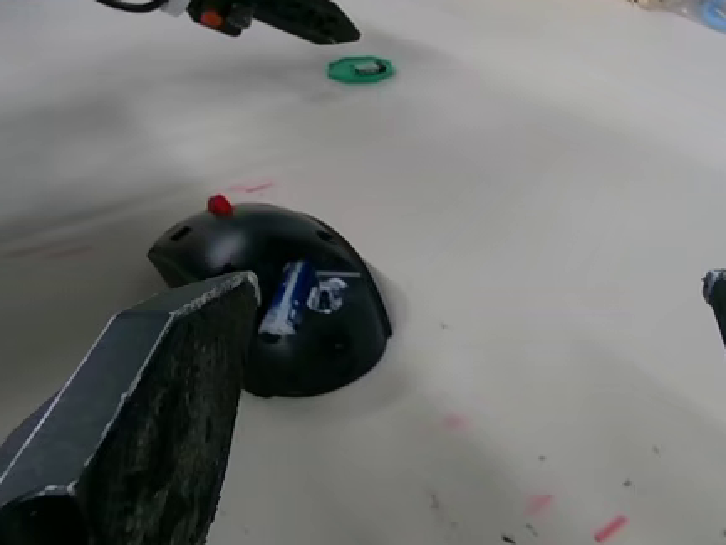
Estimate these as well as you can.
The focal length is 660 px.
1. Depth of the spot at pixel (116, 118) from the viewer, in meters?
Its depth is about 0.406 m.
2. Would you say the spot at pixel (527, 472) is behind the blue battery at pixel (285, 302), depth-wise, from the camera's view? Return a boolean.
false
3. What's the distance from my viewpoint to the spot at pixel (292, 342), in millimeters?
214 mm, roughly.
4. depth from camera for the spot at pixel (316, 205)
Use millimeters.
Close to 313 mm.
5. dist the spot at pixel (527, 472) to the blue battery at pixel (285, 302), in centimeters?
Best guess: 9.5 cm.
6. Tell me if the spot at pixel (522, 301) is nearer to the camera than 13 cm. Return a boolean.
false
